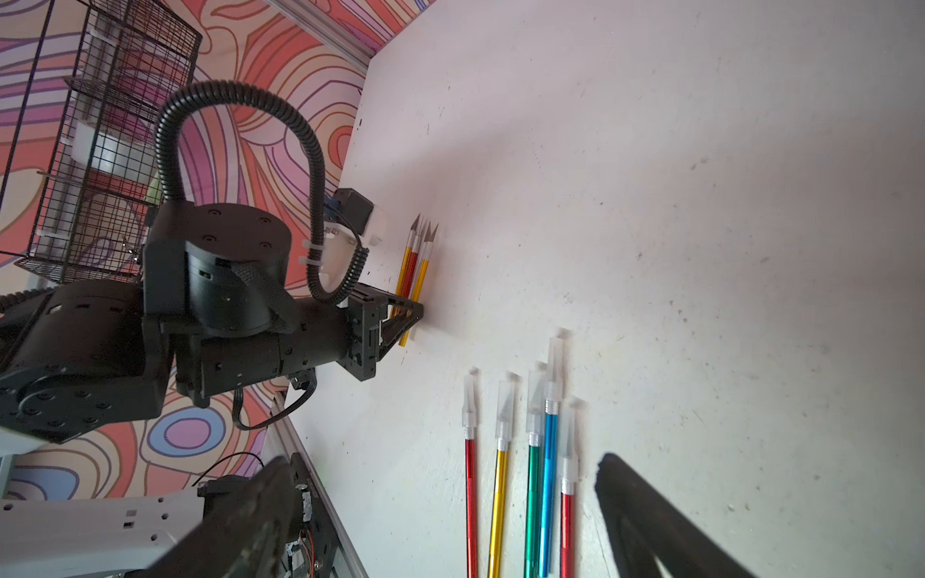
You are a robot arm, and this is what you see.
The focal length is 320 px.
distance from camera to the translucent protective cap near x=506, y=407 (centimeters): 25.0
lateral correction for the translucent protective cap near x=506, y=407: right
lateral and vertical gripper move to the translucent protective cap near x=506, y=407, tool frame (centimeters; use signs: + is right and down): [4.4, 10.0]
